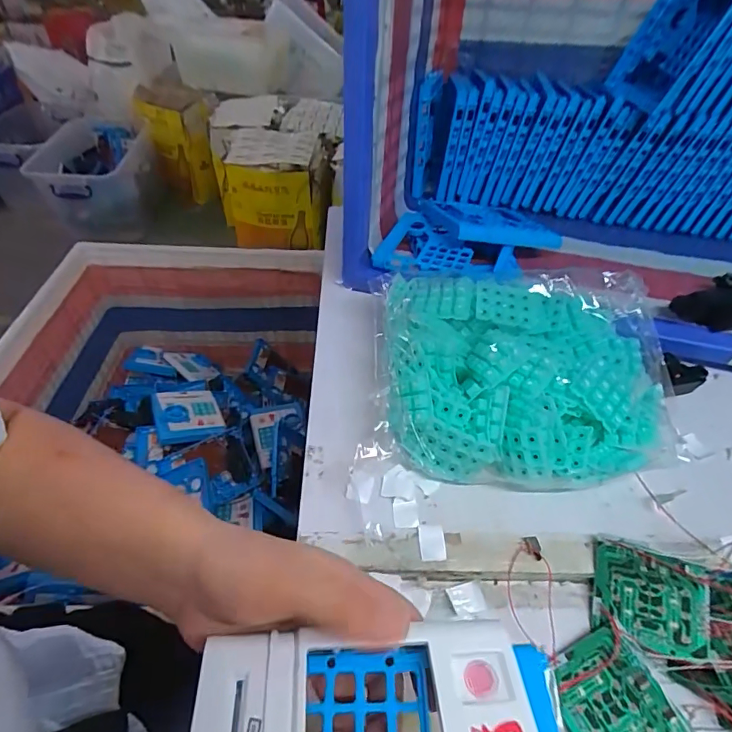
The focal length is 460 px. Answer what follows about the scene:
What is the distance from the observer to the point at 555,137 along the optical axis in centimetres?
67.1

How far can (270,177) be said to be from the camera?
144.0 cm

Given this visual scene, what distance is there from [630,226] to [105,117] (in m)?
2.139

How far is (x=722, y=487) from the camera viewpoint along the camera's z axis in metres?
0.430

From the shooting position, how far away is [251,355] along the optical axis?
1339 millimetres

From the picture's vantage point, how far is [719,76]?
1.916 ft

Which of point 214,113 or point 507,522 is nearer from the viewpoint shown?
point 507,522

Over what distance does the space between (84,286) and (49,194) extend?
0.906 m

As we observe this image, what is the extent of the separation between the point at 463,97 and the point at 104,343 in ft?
3.421

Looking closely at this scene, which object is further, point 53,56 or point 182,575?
point 53,56

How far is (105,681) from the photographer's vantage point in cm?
33.8

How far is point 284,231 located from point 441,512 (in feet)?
4.687

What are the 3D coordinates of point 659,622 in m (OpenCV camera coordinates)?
(0.213, 0.185, 0.331)

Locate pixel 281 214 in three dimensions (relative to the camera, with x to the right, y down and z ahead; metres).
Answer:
(-0.289, -0.516, 1.556)

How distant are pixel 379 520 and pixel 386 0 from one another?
0.485 meters

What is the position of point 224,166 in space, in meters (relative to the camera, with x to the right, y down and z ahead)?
(-0.455, -0.643, 1.474)

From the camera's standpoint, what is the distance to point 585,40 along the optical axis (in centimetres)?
71.0

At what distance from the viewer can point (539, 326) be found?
0.460m

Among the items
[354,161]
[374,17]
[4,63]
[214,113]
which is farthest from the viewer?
[4,63]

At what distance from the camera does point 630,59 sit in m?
0.654

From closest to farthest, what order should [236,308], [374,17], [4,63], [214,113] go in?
1. [374,17]
2. [236,308]
3. [214,113]
4. [4,63]

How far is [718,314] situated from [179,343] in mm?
1224

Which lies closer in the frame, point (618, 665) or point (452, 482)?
point (618, 665)
